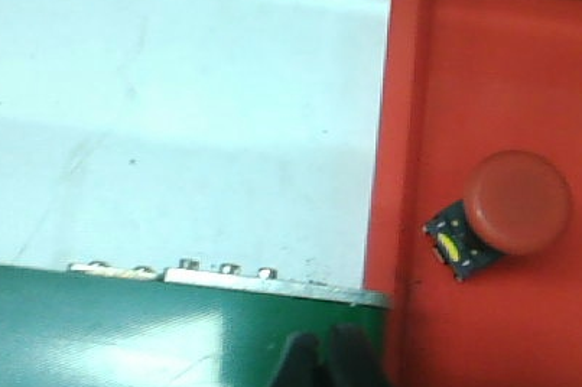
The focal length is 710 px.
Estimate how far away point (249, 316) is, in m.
0.242
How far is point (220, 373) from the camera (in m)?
0.237
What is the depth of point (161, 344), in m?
0.238
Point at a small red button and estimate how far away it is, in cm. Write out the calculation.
Location: (519, 195)
Edge pixels: (479, 164), (554, 238)
Span in the image = sqrt((554 - 479)**2 + (238 - 164)**2) = 105 px
True span ~ 3.6 cm
Depth = focal length * true span / span in the image = 710 * 3.6 / 105 = 24.3 cm
